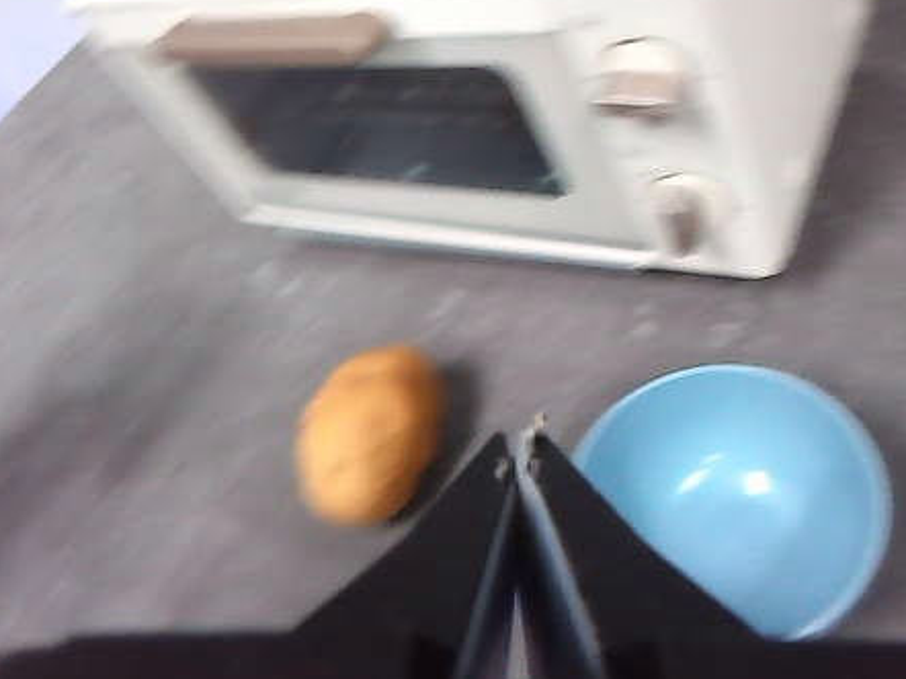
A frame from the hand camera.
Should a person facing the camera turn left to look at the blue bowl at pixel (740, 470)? yes
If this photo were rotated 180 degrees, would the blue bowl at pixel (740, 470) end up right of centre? no
